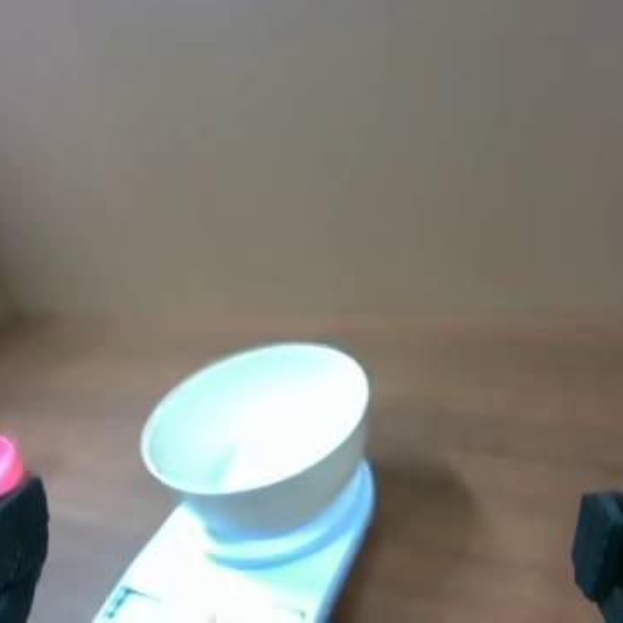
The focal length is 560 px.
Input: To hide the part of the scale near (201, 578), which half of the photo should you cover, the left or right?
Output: left
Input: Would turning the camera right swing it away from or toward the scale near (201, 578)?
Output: away from
